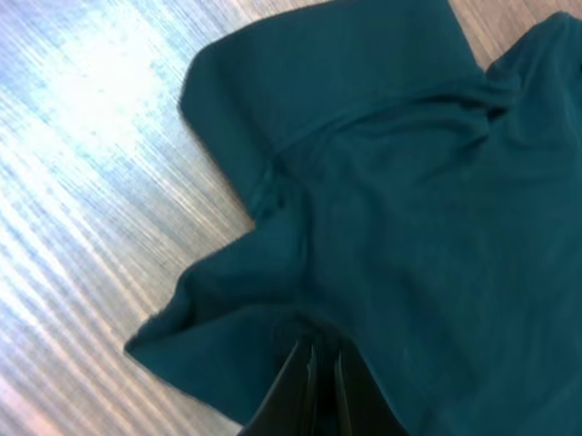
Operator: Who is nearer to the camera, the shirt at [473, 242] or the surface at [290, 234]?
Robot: The surface at [290, 234]
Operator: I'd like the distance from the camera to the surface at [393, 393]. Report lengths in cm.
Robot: 24.2 cm
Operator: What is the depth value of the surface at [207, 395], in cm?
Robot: 20.8 cm
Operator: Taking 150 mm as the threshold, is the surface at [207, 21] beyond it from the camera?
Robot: Yes
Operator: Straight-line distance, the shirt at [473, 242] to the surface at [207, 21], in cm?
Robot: 21.3 cm
